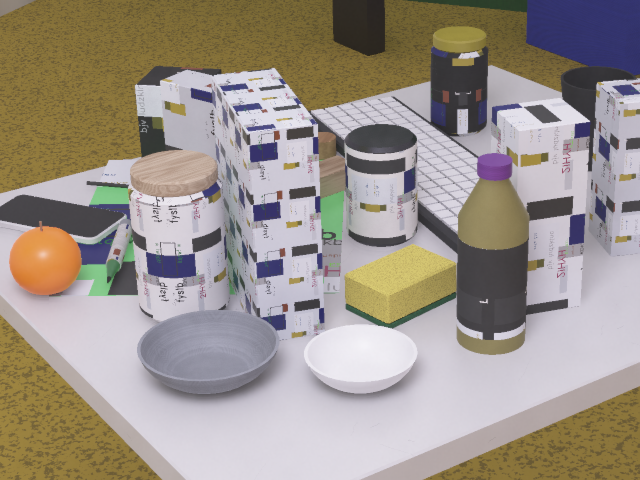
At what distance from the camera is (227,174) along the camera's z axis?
1317 millimetres

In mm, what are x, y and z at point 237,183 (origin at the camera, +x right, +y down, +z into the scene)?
(-74, -51, 1272)

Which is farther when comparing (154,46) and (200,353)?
(154,46)

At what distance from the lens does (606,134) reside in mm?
1394

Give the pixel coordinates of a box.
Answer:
(548,193)

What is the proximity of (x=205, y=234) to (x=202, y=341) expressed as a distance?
97 millimetres

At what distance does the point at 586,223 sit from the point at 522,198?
0.25 m

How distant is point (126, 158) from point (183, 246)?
8.164 feet

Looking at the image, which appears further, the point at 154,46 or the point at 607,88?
the point at 154,46

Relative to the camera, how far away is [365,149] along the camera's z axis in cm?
141.2

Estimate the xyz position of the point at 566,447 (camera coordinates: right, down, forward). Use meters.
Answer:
(0.429, 0.361, 2.461)

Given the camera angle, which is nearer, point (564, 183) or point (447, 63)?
point (564, 183)

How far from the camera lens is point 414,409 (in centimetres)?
117.7

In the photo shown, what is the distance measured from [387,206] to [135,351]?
31.2cm

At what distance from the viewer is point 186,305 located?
1.30m

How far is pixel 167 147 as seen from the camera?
1444 millimetres

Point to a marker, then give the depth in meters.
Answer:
[118,248], 1.437 meters

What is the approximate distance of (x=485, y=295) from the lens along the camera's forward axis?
122.9 centimetres

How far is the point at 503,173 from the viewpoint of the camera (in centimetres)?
119.6
